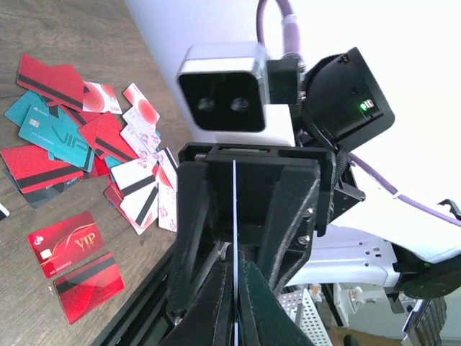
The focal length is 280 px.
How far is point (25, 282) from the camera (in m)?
0.29
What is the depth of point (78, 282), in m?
0.34
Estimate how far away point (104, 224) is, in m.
0.40
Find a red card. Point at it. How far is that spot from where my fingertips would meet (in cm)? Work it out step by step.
Where the fingertips would meet: pixel (235, 278), depth ≈ 9.5 cm
Red card: pixel (83, 288), depth ≈ 34.3 cm
Ahead = object depth − fingertip depth = 34.3 − 9.5 = 24.8 cm
Right of the fingertips ≈ -18.4 cm
Down from the fingertips ≈ 10.4 cm
Total distance = √(ahead² + right² + down²) = √(24.8² + (-18.4)² + 10.4²) = 32.6 cm
